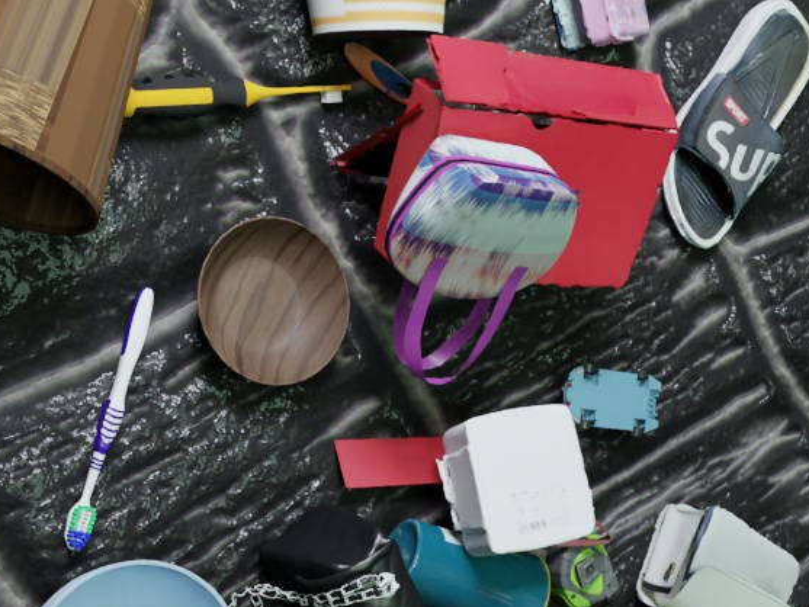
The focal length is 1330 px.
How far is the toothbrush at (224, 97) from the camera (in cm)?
93.8
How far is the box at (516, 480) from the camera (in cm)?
103.9
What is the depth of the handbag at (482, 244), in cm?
92.2
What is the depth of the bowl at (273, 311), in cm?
95.9
